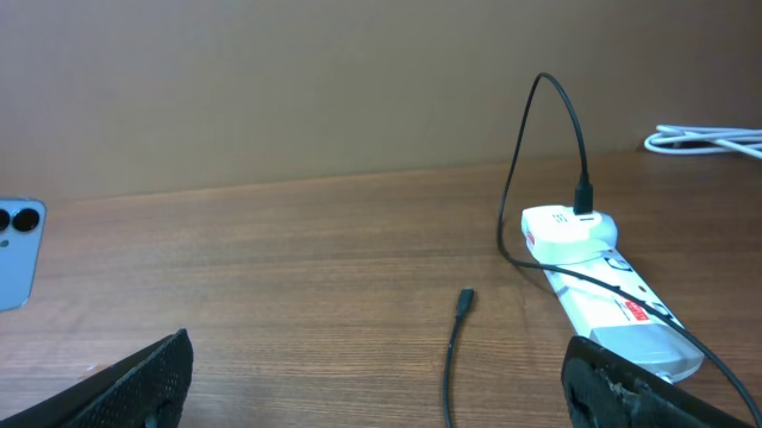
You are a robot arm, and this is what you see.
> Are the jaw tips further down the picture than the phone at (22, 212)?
Yes.
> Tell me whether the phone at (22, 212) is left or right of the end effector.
Left.
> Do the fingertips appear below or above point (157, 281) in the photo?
Below.
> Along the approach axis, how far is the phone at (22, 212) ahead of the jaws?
Roughly 127 mm.
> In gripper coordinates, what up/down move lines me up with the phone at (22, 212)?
Down by 20 mm.
